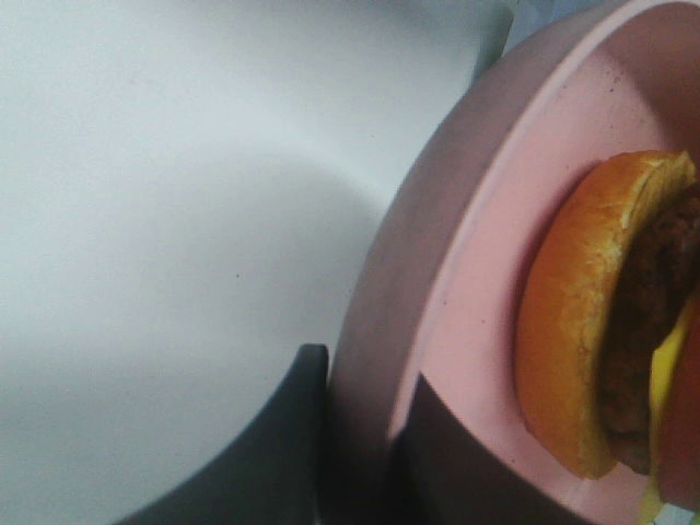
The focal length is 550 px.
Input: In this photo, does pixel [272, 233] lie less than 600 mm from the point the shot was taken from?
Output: yes
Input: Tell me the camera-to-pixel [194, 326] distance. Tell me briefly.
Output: 245 mm from the camera.
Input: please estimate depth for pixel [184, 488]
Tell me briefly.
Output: Looks like 66 mm.
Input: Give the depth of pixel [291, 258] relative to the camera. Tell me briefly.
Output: It's 281 mm away.
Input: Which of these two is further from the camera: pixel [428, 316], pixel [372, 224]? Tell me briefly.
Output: Pixel [372, 224] is further away.
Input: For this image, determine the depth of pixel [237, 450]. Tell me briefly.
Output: Estimated at 76 mm.
